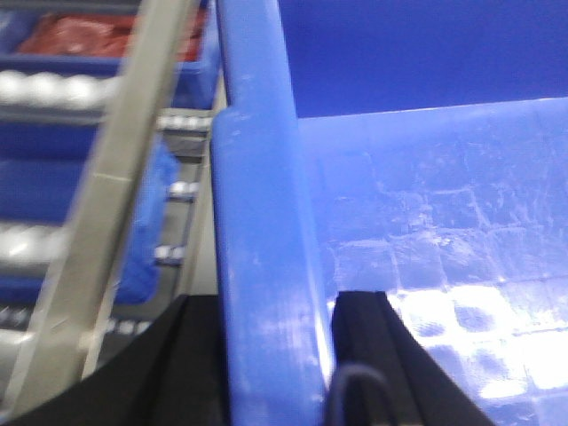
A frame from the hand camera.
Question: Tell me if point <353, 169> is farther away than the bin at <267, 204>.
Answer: yes

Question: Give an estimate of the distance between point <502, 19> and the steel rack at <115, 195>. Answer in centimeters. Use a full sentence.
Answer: Point <502, 19> and the steel rack at <115, 195> sit about 29.6 centimeters from each other.

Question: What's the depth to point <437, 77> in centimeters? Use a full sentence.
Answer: Point <437, 77> appears at a camera distance of 28.6 centimeters.

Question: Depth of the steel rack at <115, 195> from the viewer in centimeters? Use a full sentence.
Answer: Along the camera's viewing axis, the steel rack at <115, 195> is 35.7 centimeters out.

